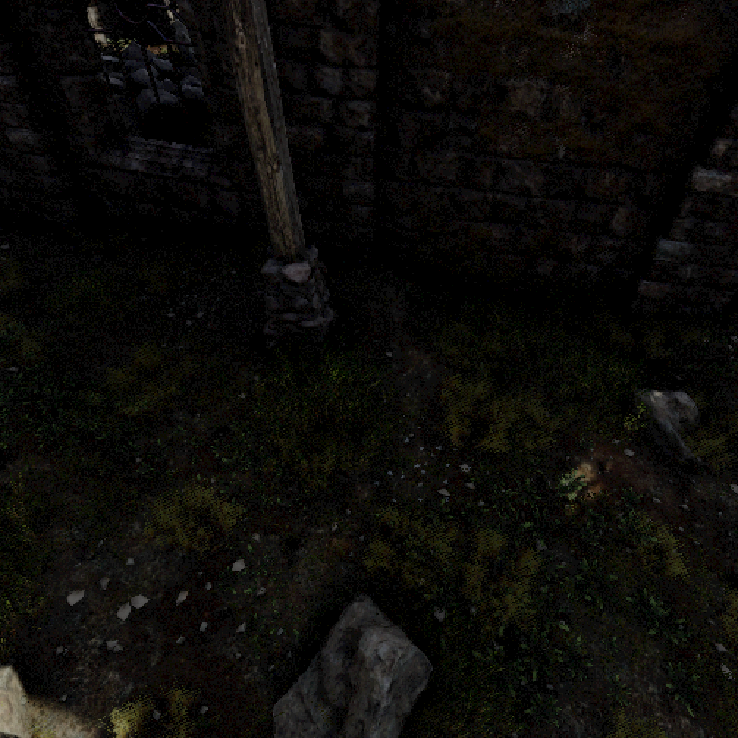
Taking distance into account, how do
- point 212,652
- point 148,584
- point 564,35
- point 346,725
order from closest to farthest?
point 346,725 < point 212,652 < point 148,584 < point 564,35

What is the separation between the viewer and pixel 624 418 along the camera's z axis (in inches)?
222

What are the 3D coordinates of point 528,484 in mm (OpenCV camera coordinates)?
(1784, 1277, 5115)

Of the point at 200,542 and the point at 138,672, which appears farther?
the point at 200,542

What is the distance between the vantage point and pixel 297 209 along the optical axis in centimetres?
515

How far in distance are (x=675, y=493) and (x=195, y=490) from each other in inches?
210

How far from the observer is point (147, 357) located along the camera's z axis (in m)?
5.95

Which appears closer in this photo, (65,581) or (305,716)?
(305,716)

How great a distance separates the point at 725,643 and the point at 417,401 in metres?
3.83

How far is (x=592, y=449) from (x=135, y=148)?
7.67 metres

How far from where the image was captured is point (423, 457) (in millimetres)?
5246

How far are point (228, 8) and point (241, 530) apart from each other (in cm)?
457

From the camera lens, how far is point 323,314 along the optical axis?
5.98 m

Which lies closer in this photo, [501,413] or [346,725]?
[346,725]

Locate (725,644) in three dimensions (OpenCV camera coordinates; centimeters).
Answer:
(337, 259, 426)

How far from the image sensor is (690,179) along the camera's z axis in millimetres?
5409

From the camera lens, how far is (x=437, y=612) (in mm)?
4260

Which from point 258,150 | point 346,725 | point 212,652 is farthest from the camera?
point 258,150

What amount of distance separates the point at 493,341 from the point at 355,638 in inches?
161

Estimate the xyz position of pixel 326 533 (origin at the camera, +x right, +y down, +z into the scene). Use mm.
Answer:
(-405, 1632, 4781)

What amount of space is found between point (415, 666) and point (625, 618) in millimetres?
2093

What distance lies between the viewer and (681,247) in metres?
5.97

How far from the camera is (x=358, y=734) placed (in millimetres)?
3488
